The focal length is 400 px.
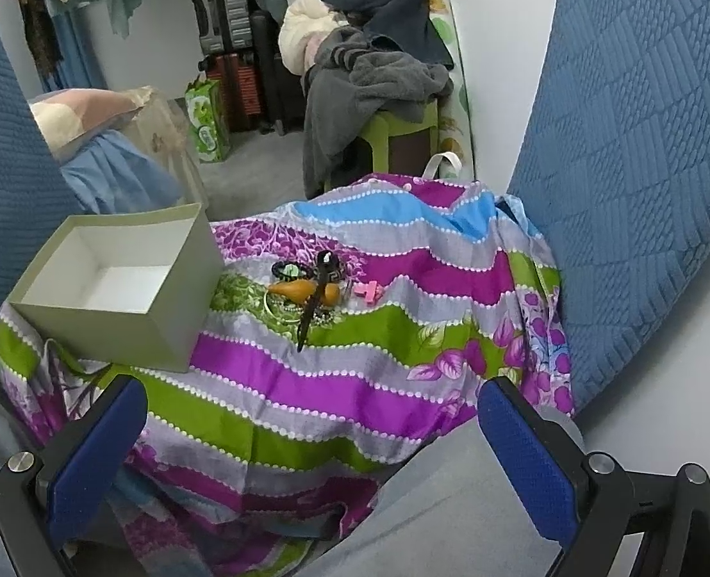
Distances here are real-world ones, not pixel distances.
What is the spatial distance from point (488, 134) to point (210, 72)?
140.5 cm

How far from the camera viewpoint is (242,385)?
1.298 ft

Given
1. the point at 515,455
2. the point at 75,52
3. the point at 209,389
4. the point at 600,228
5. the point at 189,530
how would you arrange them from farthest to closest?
the point at 75,52 > the point at 189,530 > the point at 209,389 > the point at 600,228 > the point at 515,455

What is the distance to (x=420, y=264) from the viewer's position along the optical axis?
513mm

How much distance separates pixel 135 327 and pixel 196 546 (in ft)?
1.315

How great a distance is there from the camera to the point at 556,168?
434 mm

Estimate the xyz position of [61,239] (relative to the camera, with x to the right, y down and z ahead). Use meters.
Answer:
(-0.428, -0.066, 0.458)

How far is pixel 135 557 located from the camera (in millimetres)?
443

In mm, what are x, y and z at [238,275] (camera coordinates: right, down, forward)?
(-154, -17, 504)

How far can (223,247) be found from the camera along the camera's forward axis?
0.546m

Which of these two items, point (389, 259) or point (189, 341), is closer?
point (189, 341)

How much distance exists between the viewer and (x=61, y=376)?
0.370 meters

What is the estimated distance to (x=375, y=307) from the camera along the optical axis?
1.564ft

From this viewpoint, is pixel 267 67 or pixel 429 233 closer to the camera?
pixel 429 233

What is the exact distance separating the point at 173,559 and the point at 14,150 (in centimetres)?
70.3

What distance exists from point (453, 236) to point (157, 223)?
0.414m

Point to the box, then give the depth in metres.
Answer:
(121, 279), 0.525 metres

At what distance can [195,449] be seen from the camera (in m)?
0.360
